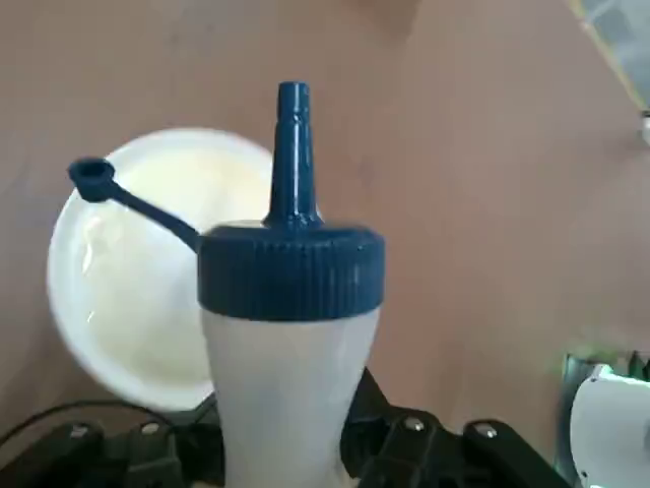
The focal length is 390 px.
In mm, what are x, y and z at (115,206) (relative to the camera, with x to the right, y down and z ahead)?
(-136, -26, 249)

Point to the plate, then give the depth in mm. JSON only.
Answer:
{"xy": [132, 295], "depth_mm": 250}

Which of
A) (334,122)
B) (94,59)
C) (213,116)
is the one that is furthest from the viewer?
(334,122)

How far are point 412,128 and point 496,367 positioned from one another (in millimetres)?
290

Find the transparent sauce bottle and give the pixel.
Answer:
(285, 376)

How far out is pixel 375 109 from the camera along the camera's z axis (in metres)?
0.389

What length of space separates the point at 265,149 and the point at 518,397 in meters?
0.417

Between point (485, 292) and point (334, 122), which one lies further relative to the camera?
point (485, 292)

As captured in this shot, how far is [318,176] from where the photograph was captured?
0.343 meters

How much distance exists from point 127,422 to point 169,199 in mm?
145

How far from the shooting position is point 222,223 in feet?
0.948

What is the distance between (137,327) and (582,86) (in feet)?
2.518

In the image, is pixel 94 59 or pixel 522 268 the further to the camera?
pixel 522 268

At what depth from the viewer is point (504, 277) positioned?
0.483m

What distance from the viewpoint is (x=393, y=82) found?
40.7cm

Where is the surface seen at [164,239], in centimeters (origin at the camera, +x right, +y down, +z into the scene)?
(-11.1, -0.6, 26.4)

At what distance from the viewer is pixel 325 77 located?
0.358m

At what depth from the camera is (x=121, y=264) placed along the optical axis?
248 mm

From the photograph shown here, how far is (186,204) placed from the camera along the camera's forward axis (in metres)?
0.273
